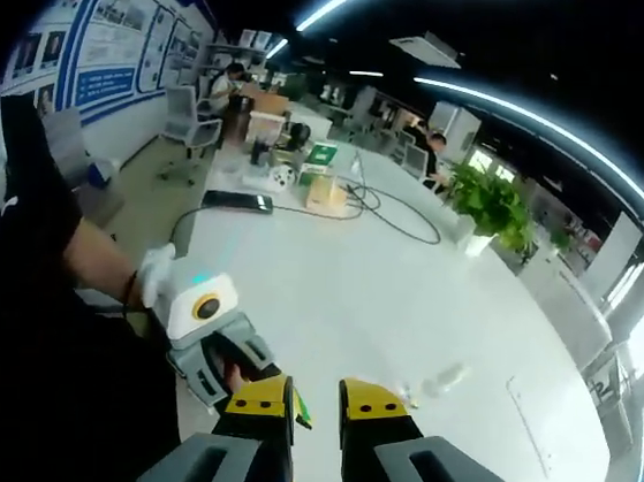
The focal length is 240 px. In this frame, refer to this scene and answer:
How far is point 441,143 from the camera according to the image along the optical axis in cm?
288.0

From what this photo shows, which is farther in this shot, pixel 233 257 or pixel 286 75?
pixel 286 75

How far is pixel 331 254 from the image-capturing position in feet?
1.66

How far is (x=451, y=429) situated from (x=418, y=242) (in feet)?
1.82

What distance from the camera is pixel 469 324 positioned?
0.47 metres

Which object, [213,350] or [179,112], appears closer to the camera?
[213,350]

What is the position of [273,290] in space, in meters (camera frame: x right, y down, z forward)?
(-0.077, 0.077, 0.376)

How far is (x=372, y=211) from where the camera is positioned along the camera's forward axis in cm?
77.4

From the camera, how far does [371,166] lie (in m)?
1.34

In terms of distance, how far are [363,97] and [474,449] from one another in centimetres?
587.6

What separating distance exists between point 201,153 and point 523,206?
3.15 metres

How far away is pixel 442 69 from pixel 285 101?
404.1 centimetres

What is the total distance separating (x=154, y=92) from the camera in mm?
2207

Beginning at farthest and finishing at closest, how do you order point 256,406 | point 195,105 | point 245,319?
point 195,105 → point 245,319 → point 256,406

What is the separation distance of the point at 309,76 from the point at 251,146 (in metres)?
5.25

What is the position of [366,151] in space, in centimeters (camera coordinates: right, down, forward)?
(33.1, -67.8, 173.0)

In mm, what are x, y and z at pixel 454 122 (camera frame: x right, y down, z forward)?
(2761, -2589, 4207)

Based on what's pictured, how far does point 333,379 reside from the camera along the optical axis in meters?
0.28

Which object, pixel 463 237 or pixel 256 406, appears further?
pixel 463 237

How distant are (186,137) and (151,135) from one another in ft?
5.01

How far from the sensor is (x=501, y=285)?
2.350ft

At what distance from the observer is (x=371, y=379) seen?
298 mm

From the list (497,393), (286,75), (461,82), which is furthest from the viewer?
(286,75)
